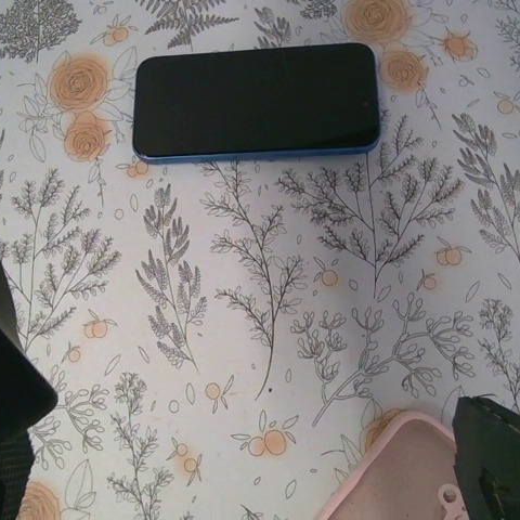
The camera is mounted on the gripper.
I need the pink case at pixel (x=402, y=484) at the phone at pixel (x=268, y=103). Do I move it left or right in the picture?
left
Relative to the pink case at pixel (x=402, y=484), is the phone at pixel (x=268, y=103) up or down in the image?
up
